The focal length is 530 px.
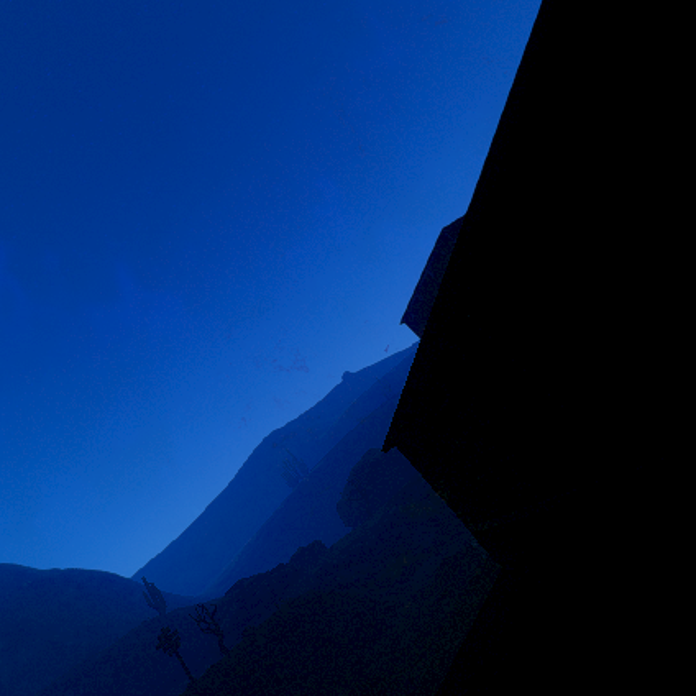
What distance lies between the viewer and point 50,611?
6502cm

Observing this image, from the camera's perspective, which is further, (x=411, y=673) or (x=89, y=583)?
(x=89, y=583)

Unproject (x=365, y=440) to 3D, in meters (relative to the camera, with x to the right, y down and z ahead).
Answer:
(2.66, 13.65, 81.03)

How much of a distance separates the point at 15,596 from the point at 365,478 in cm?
4669

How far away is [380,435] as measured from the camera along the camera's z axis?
263ft

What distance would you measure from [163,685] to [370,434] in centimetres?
4160

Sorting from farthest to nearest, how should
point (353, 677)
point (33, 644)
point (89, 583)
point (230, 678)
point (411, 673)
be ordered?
1. point (89, 583)
2. point (33, 644)
3. point (230, 678)
4. point (353, 677)
5. point (411, 673)

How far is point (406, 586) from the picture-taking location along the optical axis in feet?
127

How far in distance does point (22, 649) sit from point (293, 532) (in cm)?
3486

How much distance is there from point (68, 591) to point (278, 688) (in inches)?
2218

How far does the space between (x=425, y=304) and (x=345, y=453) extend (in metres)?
57.1

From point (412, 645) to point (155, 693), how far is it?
32.3m

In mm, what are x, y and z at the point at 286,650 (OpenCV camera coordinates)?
(-3068, 15100, 28698)

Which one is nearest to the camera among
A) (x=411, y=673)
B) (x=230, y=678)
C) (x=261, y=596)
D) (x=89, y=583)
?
(x=411, y=673)

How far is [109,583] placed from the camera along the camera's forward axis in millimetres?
75407

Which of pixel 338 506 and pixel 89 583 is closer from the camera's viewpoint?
pixel 338 506

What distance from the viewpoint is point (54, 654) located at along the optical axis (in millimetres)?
56996

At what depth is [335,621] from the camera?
3100 centimetres

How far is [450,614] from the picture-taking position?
22.8 meters

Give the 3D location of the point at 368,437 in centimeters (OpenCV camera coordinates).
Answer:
(316, 1317, 8103)

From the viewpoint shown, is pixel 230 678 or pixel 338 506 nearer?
pixel 230 678

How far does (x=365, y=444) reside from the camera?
8058 cm

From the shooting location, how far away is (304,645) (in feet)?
94.6
